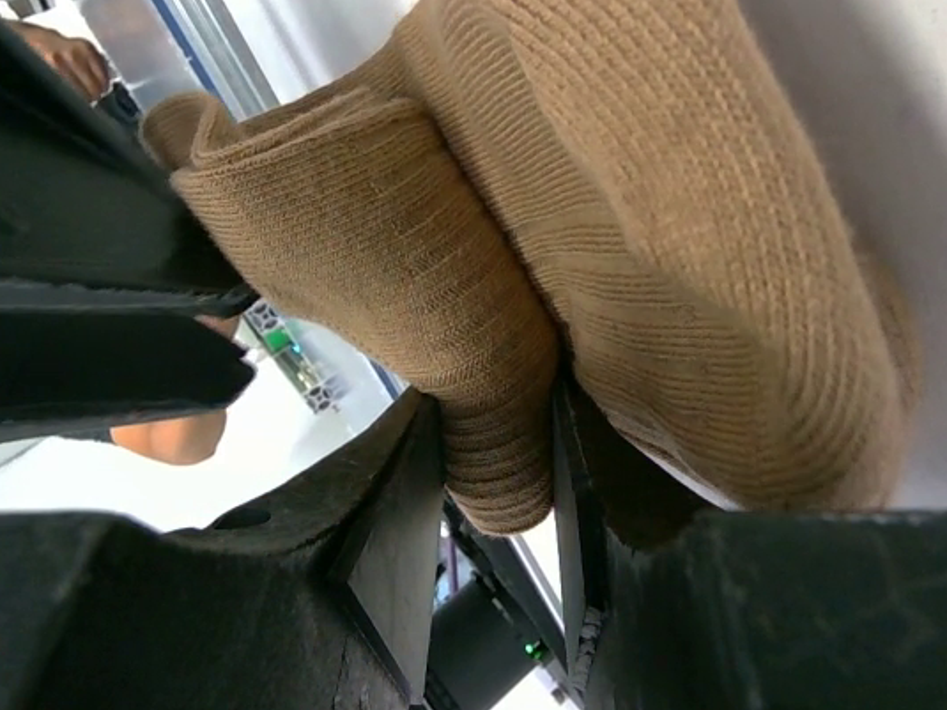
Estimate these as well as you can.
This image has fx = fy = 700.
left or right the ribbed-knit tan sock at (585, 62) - Right.
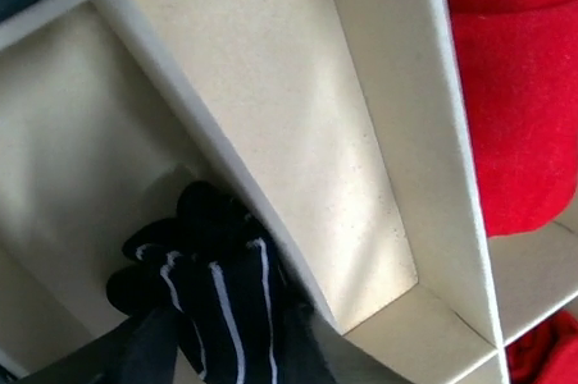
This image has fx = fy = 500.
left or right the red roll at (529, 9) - Right.
